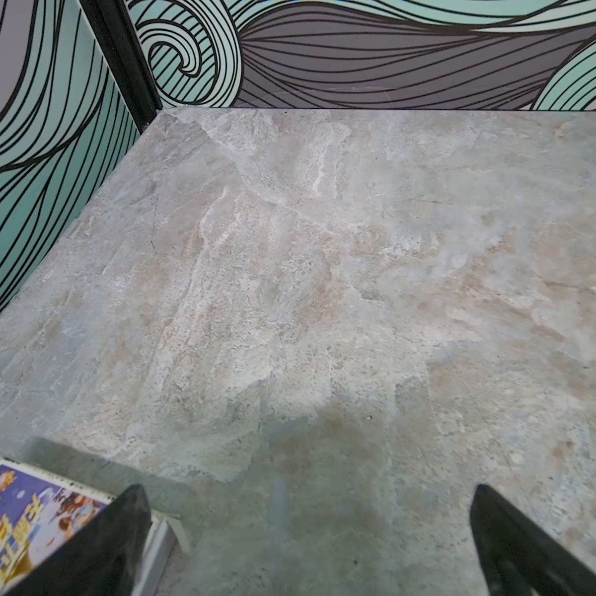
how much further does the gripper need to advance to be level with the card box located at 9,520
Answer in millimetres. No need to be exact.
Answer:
28mm
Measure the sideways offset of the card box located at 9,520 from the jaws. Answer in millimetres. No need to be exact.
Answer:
left by 125mm
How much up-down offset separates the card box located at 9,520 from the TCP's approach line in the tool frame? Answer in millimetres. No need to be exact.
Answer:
down by 50mm
